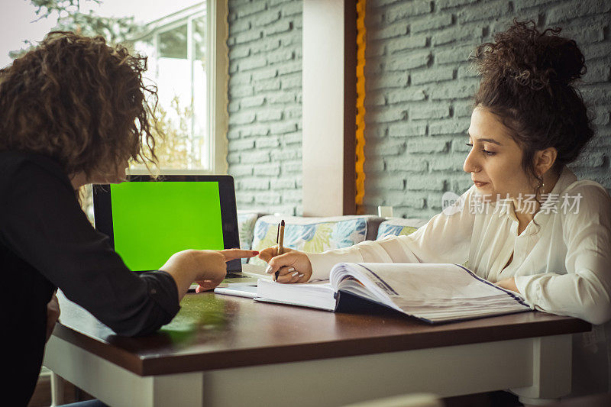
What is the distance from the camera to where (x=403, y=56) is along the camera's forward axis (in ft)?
10.7

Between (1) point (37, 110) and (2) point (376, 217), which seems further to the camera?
(2) point (376, 217)

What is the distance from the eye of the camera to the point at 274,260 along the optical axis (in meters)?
1.42

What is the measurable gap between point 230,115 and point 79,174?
12.3ft

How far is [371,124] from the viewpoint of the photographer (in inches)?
137

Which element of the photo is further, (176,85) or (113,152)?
(176,85)

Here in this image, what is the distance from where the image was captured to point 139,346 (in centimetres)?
88

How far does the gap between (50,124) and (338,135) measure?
2.64 meters

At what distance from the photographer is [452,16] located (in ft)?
9.84

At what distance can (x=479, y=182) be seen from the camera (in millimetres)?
1478

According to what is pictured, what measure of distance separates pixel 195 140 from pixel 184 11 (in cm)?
94

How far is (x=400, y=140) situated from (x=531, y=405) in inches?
90.5

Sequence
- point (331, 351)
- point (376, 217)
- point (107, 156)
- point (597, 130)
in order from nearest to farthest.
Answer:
1. point (331, 351)
2. point (107, 156)
3. point (597, 130)
4. point (376, 217)

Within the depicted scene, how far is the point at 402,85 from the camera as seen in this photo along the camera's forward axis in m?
3.28

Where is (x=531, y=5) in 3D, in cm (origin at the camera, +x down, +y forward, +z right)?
(-81, 265, 93)

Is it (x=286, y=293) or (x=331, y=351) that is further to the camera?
(x=286, y=293)

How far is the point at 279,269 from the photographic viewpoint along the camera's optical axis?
1.45 meters

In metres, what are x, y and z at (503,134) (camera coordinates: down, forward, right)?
(-0.15, 1.42, 0.44)

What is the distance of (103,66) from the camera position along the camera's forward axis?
3.46 feet

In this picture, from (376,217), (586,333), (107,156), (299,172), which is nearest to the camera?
(107,156)

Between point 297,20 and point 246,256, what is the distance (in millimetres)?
3083

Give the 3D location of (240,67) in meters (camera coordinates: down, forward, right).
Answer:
(-0.99, 4.66, -0.47)

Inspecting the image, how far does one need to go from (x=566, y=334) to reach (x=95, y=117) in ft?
2.88
